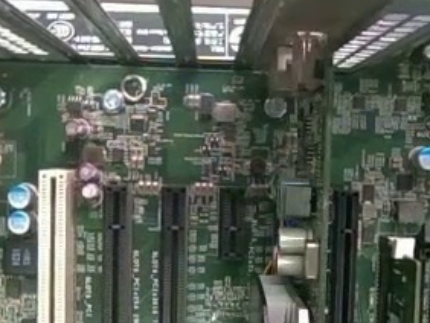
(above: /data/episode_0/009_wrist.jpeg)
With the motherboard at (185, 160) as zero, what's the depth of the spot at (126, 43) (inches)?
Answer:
about -1.3 in
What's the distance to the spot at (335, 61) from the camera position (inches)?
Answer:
about 7.6 in
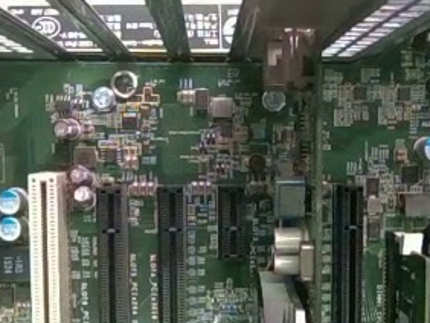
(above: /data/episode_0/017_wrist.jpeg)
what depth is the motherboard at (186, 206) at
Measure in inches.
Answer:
about 8.4 in
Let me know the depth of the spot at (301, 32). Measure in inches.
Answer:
about 6.4 in
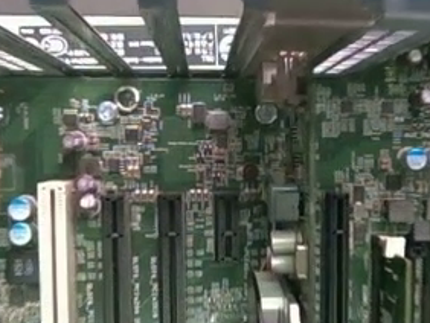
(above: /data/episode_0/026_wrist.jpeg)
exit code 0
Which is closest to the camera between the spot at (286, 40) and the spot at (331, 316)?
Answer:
the spot at (286, 40)
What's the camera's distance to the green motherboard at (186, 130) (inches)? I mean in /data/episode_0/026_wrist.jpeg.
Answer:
about 8.9 in
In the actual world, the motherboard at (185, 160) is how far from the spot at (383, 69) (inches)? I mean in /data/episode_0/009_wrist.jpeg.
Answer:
about 3.2 in
